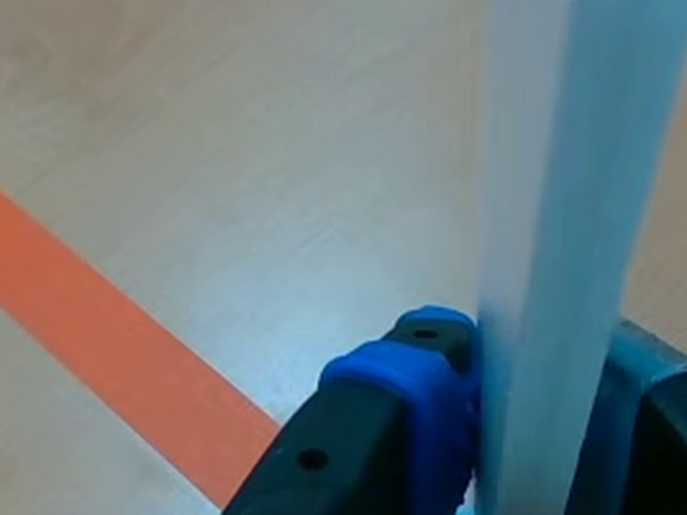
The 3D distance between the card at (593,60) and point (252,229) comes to 170mm.
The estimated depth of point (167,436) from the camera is 194mm.
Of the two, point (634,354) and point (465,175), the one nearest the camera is point (634,354).
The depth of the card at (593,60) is 64mm.
